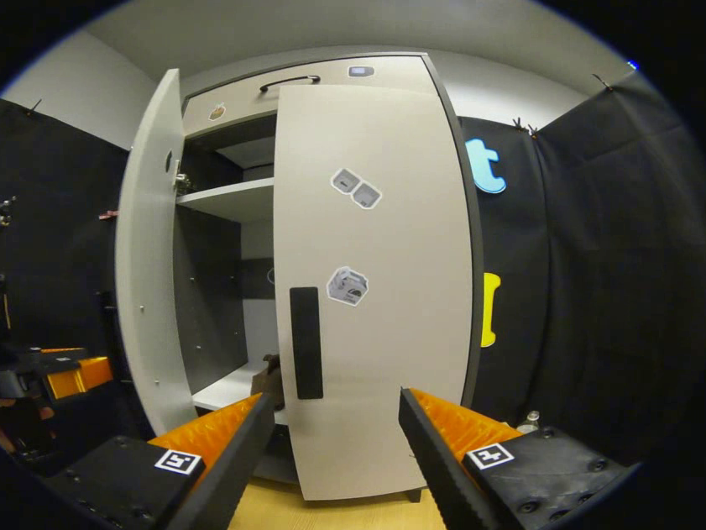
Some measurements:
* **distance from camera to the cabinet near column 227, row 201 (centimetres):** 46.4
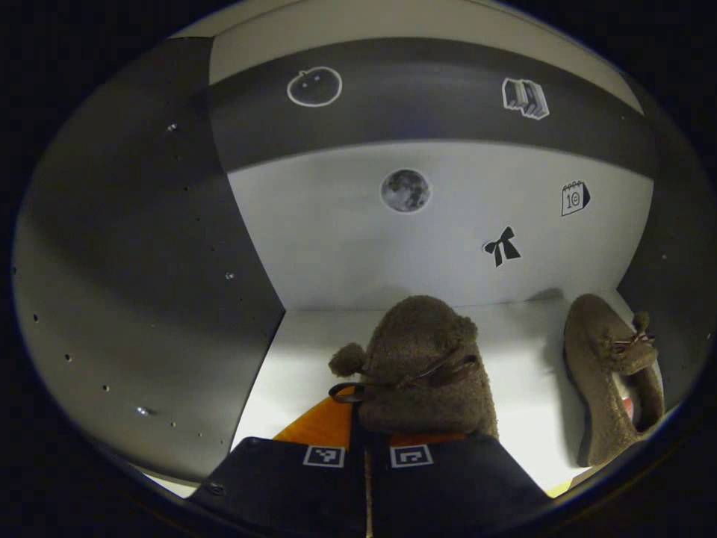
* **distance from camera to the white bottom shelf near column 309, row 359 (centimetres):** 22.4
